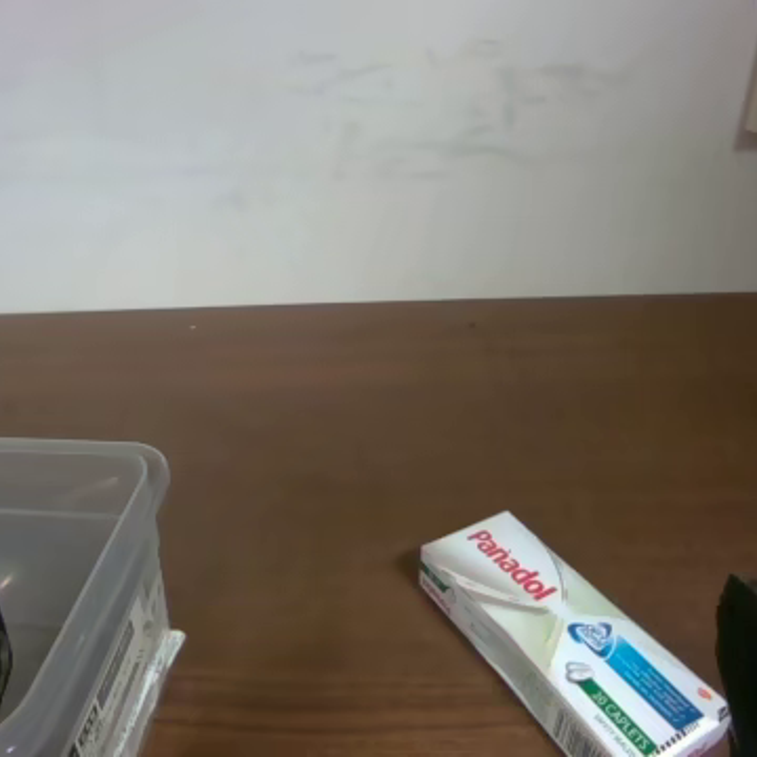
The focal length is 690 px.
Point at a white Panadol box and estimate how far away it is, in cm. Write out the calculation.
Position in the image: (573, 644)
Opposite edges: (521, 701), (608, 601)
Span in pixels = sqrt((608 - 521)**2 + (701 - 601)**2) = 133 px
True span ~ 5.2 cm
Distance = focal length * true span / span in pixels = 690 * 5.2 / 133 = 27.0 cm
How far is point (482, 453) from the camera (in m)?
0.419
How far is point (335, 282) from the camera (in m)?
0.620
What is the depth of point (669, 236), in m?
0.595
